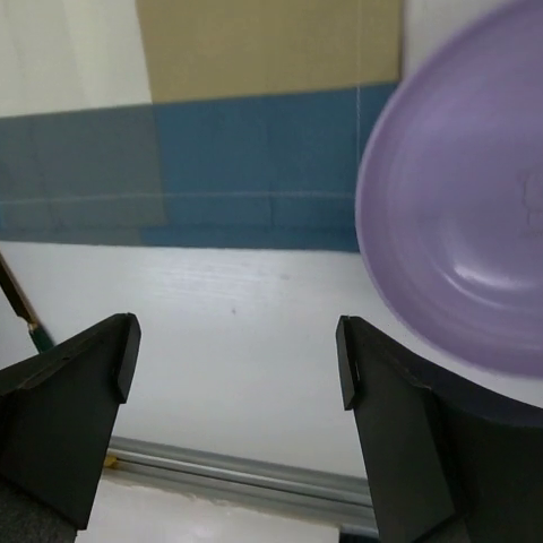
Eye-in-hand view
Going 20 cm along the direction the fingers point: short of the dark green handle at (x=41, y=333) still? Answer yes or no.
No
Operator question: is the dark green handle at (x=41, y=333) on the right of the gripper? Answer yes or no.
No
